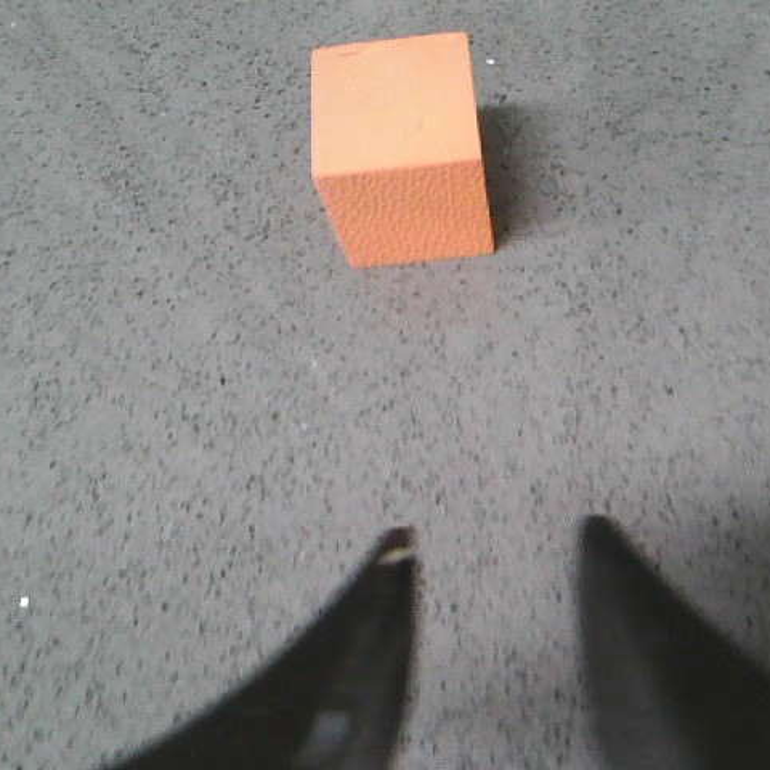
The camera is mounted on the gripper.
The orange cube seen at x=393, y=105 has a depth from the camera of 28.5 centimetres.
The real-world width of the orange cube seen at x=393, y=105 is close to 5.9 centimetres.
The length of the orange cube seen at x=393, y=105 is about 8.3 centimetres.
